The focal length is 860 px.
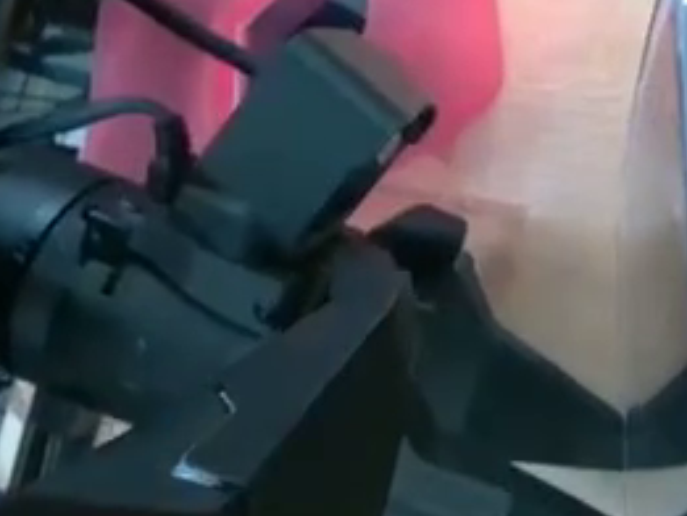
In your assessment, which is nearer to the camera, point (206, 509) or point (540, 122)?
point (206, 509)

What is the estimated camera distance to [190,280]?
0.633 feet

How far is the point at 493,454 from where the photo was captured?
6.96 inches

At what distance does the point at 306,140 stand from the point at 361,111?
1.4cm

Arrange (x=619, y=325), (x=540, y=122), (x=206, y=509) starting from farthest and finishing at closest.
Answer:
(x=540, y=122) → (x=619, y=325) → (x=206, y=509)

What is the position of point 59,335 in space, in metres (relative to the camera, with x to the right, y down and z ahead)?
(-0.059, 0.016, 0.202)

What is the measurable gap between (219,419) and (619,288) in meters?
0.195

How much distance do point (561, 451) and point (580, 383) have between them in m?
0.078

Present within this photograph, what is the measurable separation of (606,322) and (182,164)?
0.415ft

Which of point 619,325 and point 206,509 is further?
point 619,325

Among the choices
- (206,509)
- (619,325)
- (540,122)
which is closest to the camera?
(206,509)

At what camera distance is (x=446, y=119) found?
31.0cm

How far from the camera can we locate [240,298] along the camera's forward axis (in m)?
0.189

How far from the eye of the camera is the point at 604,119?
25.8 cm

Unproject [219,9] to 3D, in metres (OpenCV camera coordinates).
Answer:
(-0.066, -0.138, 0.485)

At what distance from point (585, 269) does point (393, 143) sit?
0.338 feet

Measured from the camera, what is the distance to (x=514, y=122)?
0.294 meters

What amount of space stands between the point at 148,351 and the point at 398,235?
8.2 cm

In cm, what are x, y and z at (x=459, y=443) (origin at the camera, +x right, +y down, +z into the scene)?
(2.4, 3.7, 17.6)

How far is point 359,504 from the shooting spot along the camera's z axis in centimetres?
8.7

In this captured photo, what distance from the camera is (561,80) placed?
0.277 meters

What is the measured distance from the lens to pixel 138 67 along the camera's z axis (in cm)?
48.3
